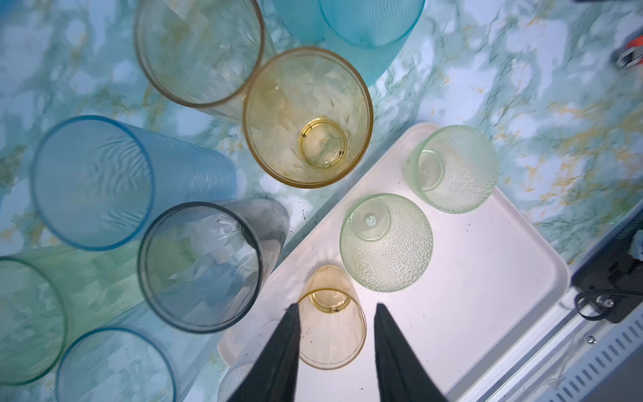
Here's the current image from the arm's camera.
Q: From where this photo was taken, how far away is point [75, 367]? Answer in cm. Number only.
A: 15.8
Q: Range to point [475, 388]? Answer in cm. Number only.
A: 29.1
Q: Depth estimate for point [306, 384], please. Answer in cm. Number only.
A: 29.2
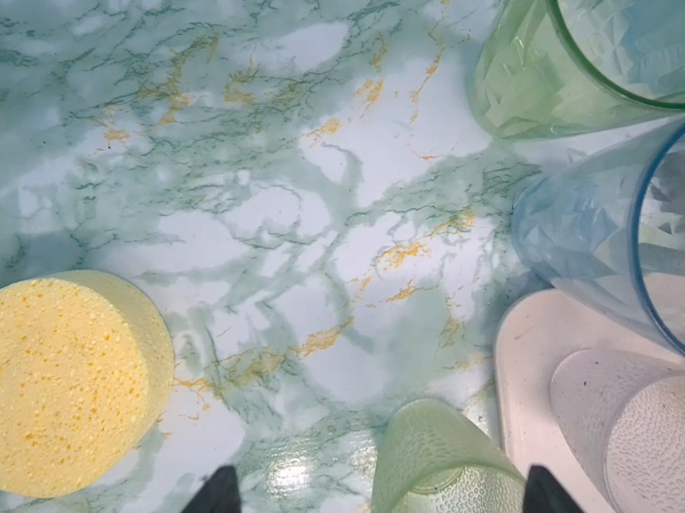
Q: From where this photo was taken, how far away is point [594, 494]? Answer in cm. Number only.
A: 28.6
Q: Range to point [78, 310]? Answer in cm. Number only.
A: 24.5
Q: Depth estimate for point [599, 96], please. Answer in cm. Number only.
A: 14.1
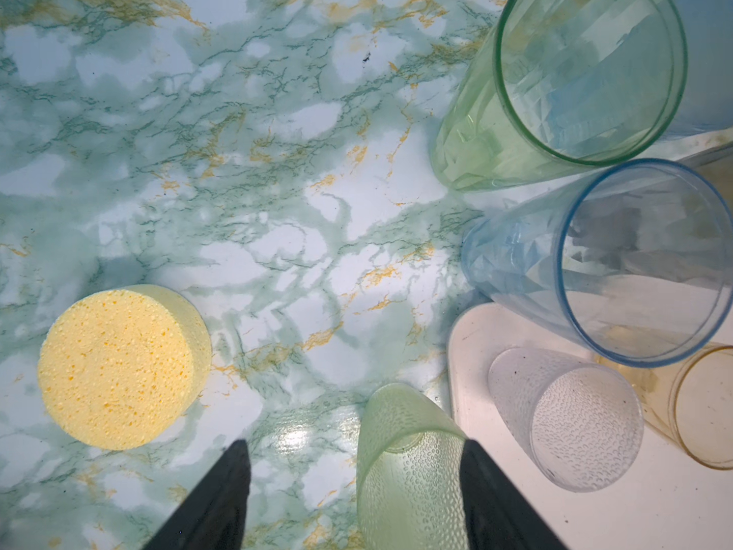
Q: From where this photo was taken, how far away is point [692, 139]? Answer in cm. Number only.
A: 29.9
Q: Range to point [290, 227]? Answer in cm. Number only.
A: 26.9
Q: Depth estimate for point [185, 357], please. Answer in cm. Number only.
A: 23.3
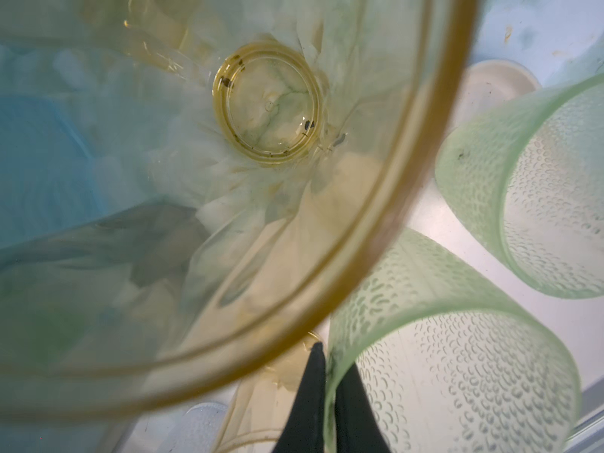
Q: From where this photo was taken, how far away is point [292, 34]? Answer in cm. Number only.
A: 13.6
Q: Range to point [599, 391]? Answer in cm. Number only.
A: 19.1
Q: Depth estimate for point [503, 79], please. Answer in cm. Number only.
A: 12.5
